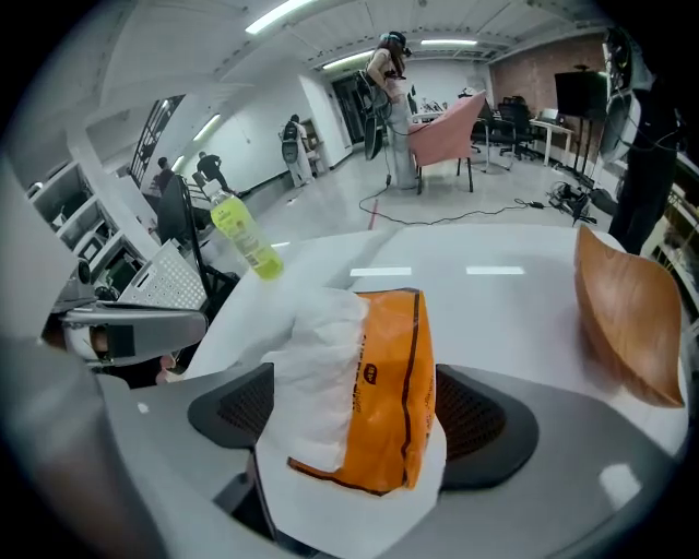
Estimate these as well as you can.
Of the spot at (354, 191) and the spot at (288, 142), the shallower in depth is the spot at (354, 191).
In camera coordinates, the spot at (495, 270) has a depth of 20 cm.
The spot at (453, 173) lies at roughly 153 cm from the camera.
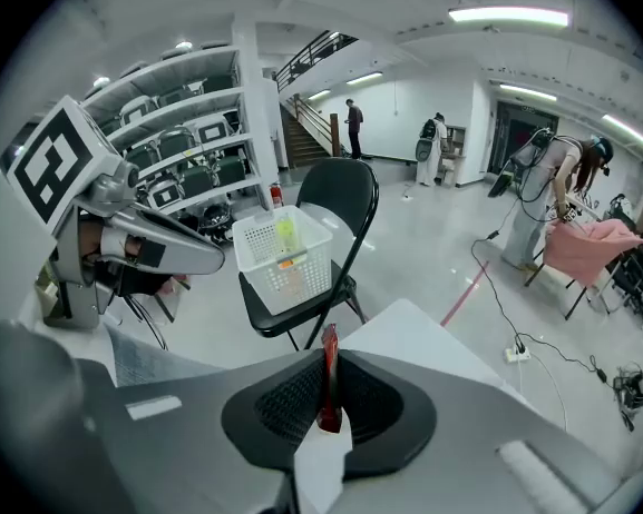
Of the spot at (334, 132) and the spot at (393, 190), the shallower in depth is the spot at (393, 190).
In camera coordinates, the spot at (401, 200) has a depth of 227 cm.
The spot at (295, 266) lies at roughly 43 cm from the camera.
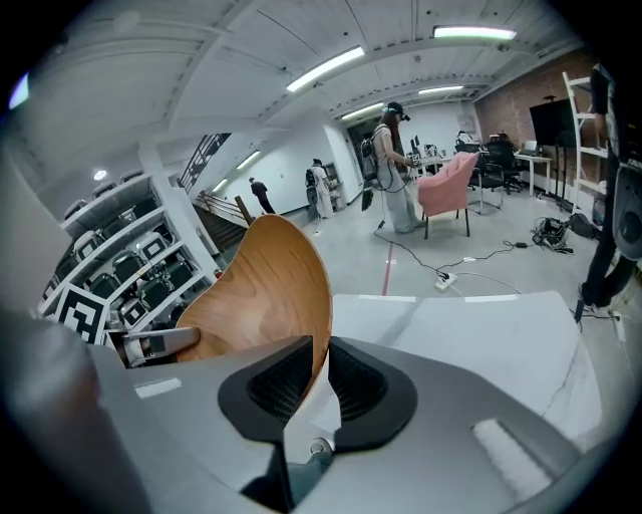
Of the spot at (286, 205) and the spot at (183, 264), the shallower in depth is the spot at (183, 264).
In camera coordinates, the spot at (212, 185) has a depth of 480 cm.
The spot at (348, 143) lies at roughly 458 cm from the camera.
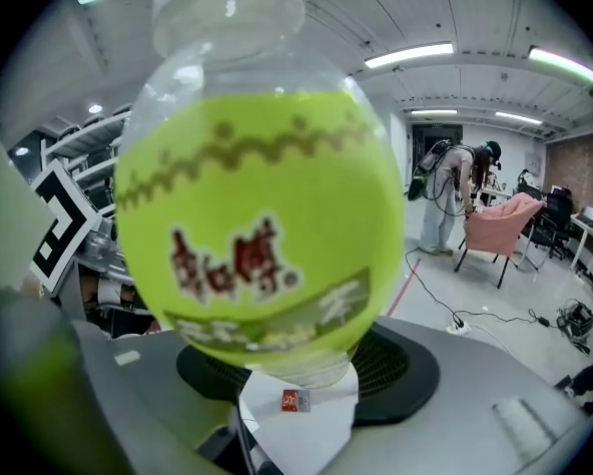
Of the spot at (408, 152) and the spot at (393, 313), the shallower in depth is the spot at (393, 313).
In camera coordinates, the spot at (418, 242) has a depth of 162 cm.
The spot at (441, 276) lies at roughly 103 cm from the camera.
